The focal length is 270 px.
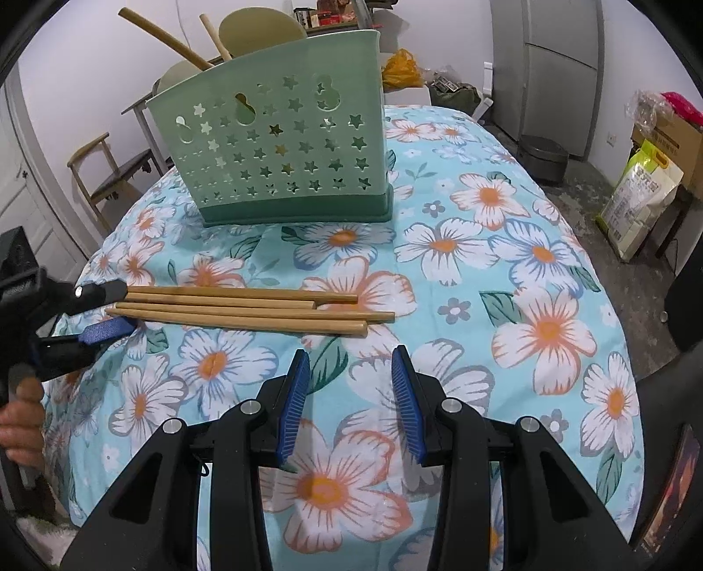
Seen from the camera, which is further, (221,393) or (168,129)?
(168,129)

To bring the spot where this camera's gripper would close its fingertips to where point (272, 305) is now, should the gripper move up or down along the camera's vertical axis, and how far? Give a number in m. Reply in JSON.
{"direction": "up", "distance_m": 0.028}

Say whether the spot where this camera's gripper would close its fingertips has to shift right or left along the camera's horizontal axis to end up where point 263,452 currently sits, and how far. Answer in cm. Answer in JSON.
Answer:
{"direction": "left", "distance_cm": 2.5}

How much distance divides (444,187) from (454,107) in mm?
1834

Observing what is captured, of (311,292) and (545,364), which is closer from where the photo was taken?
(545,364)

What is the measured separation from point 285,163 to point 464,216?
138mm

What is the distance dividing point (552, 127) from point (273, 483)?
6.814ft

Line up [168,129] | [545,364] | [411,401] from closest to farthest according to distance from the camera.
[411,401], [545,364], [168,129]

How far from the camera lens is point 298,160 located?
0.578 feet

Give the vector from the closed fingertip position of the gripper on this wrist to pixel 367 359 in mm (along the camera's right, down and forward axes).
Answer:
(8, -2, 2)

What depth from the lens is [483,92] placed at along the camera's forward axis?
4.652 feet

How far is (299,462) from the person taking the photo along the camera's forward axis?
0.335 feet

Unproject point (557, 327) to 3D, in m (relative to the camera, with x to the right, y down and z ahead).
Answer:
(0.120, 0.021, 0.120)

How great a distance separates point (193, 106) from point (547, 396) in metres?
0.286

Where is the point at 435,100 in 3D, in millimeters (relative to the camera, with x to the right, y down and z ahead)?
(581, -1266, 1412)

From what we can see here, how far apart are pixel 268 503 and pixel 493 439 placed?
0.319 feet

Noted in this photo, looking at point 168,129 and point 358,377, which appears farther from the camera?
point 168,129

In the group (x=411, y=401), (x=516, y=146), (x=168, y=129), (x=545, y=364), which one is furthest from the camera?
(x=516, y=146)

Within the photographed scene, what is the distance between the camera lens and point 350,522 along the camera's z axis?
0.082 m

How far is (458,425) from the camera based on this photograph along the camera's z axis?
0.067m

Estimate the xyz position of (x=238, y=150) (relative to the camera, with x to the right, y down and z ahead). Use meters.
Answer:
(-0.083, -0.105, 0.171)

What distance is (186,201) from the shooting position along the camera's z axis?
252 mm

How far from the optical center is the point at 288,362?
0.135 meters

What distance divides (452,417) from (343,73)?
175 mm

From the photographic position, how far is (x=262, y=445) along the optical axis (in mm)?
65

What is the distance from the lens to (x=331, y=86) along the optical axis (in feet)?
0.419

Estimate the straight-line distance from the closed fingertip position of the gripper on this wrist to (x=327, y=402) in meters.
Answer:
0.022
